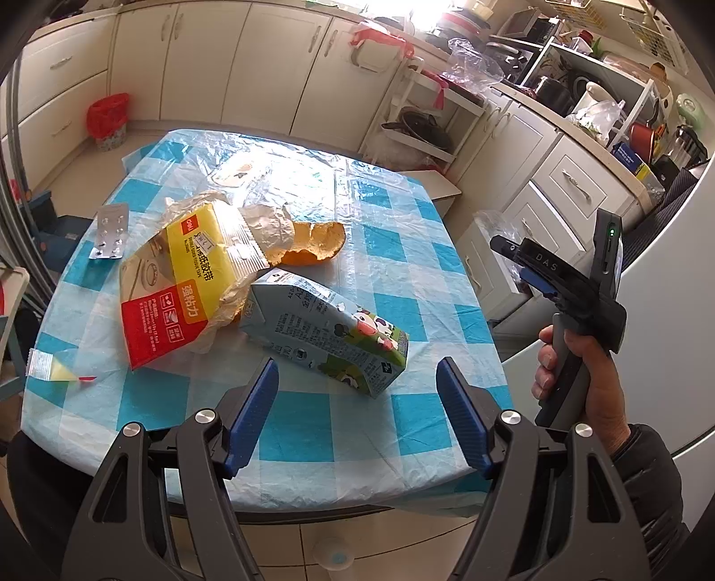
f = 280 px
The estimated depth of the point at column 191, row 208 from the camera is 208 millimetres.
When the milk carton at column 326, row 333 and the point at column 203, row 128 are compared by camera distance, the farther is the point at column 203, row 128.
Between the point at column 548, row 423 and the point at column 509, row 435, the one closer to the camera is the point at column 509, row 435.
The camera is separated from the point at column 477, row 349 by 300 millimetres.
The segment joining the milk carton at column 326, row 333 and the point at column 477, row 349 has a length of 200 millimetres.
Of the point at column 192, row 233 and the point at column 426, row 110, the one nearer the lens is the point at column 192, row 233.
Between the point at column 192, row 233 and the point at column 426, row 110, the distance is 1295 millimetres.
